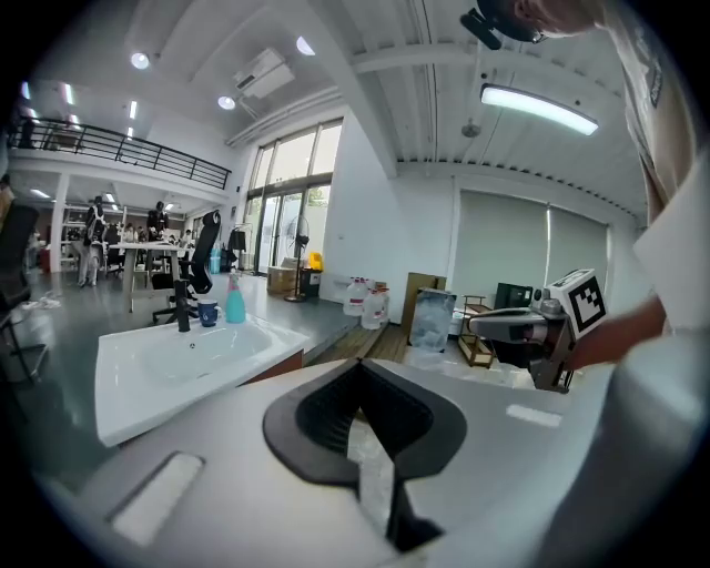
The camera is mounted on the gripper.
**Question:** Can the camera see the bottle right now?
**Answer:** Yep.

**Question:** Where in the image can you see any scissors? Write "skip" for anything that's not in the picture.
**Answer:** skip

